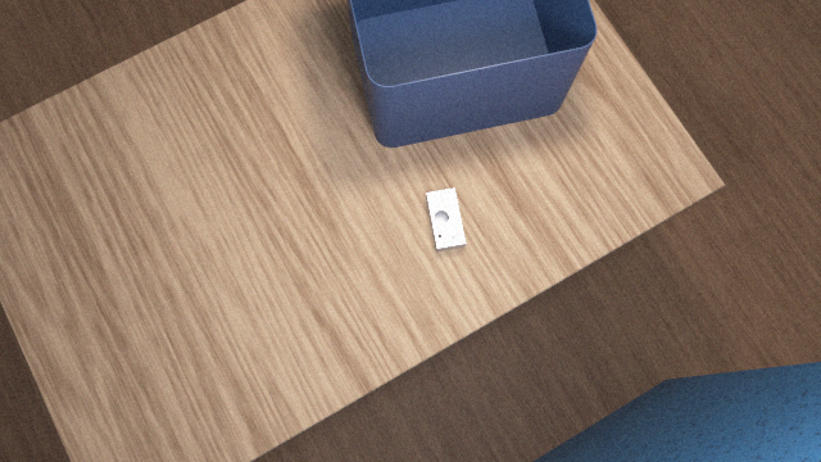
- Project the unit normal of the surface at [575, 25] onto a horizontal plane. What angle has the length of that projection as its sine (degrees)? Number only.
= 90
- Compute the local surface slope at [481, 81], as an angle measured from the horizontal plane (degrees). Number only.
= 90
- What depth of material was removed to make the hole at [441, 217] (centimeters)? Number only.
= 2.2
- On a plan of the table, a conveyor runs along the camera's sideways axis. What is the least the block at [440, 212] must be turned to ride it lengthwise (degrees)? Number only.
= 80
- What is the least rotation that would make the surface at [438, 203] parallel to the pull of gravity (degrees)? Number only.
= 89
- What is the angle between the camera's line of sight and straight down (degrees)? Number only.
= 14
